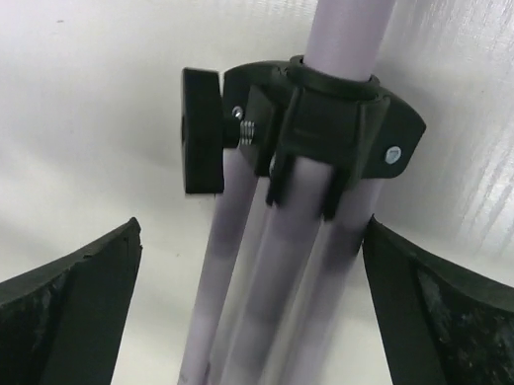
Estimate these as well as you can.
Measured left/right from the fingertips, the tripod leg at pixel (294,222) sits 1.4 centimetres right.
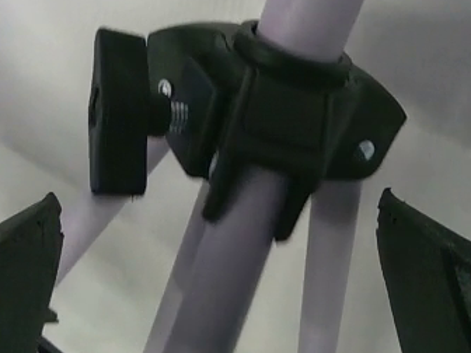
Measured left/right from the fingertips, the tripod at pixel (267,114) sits 1.1 centimetres right.
